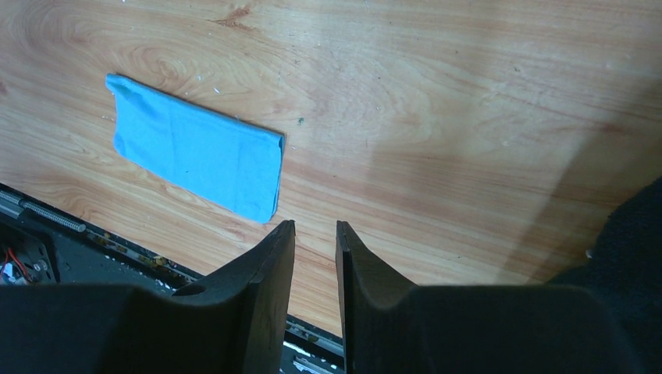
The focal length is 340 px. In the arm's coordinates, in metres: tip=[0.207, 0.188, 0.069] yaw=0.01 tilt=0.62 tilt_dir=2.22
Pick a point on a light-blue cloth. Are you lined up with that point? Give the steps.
Light-blue cloth: pixel (215, 155)
Where the gripper would land, going straight down: (354, 186)
Gap right in the picture ≈ -0.098 m
Gap up in the picture ≈ 0.009 m
Picture right, in the arm's axes = (cos(yaw), sin(yaw)) = (cos(0.01), sin(0.01)) = (1.000, 0.010)
Picture up, in the arm's axes = (-sin(yaw), cos(yaw)) = (-0.010, 1.000)
Move = gap right × picture right + gap up × picture up = -0.098 × (1.000, 0.010) + 0.009 × (-0.010, 1.000) = (-0.098, 0.008) m
Target = tip + move = (0.207, 0.188) + (-0.098, 0.008) = (0.109, 0.196) m
Distance to move = √((-0.098)² + 0.008²) = 0.098 m
Lined up (within 0.02 m)? 0.098 ≥ 0.02, so no
